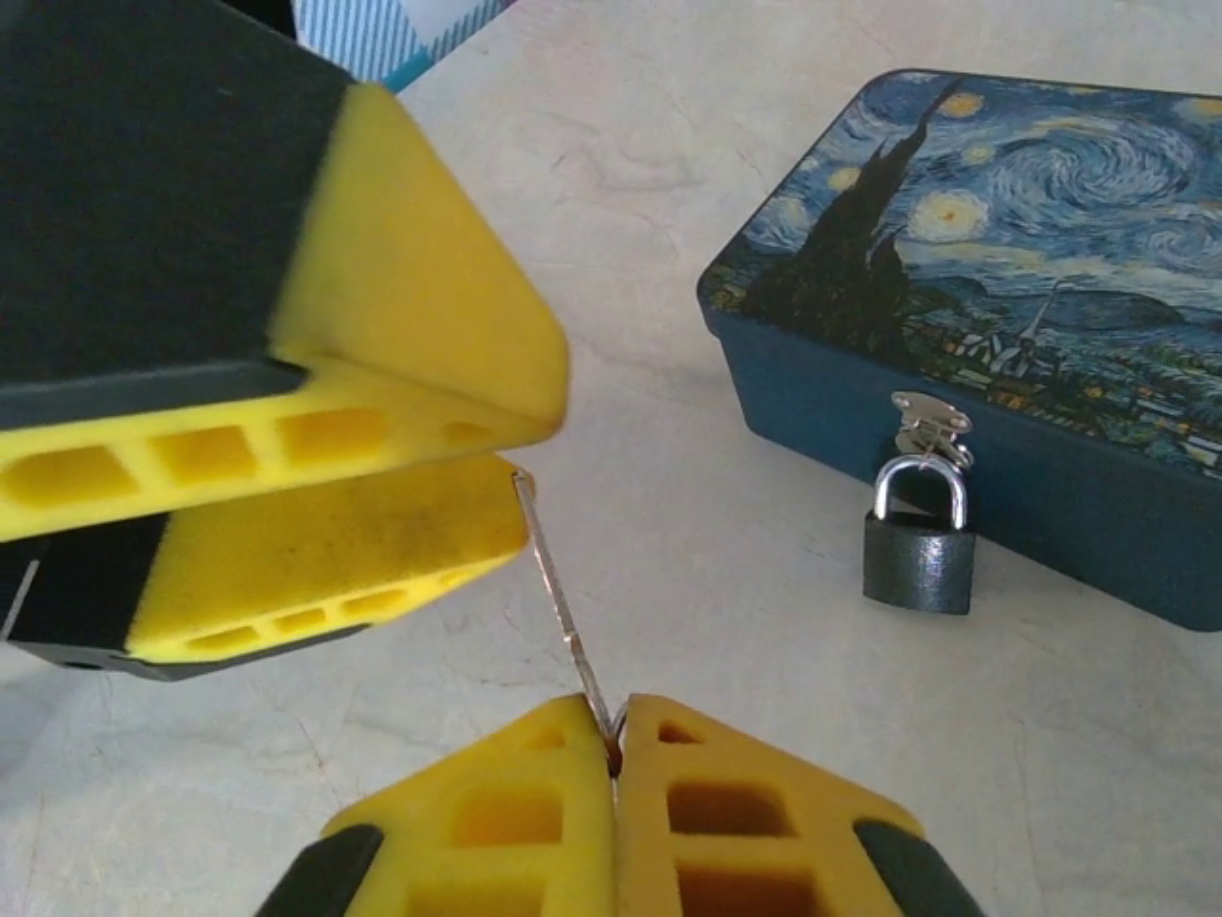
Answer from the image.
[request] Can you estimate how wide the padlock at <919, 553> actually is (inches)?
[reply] 1.2 inches
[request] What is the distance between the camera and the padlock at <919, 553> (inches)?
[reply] 8.8 inches
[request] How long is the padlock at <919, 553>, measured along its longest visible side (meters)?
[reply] 0.048 meters
